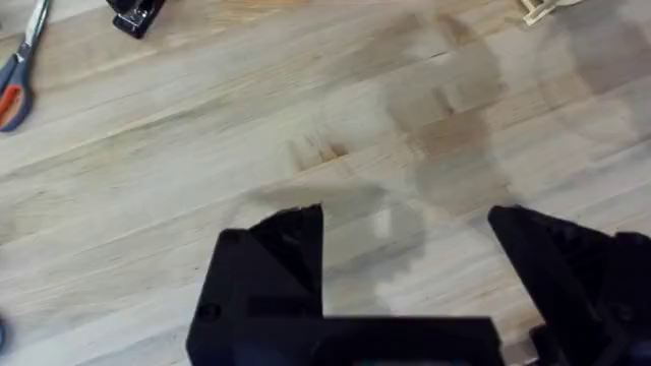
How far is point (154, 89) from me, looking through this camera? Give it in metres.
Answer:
0.520 metres.
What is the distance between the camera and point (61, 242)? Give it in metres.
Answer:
0.499 metres.
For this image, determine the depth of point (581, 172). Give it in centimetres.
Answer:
53.3 centimetres.
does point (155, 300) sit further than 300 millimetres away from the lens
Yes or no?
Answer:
Yes.
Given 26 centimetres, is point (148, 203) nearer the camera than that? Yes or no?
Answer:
No.
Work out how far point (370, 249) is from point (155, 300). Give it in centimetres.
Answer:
29.9 centimetres.
